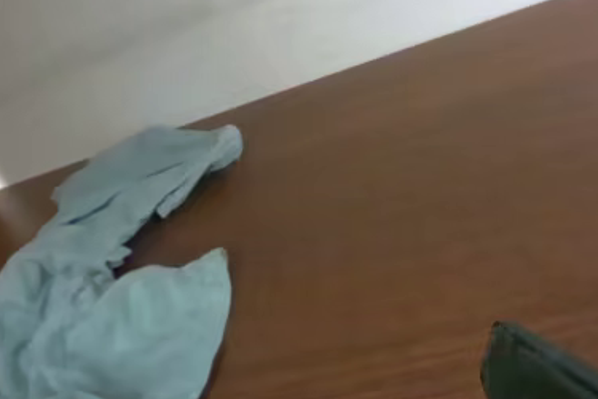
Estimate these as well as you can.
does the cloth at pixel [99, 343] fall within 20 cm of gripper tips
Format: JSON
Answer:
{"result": false}
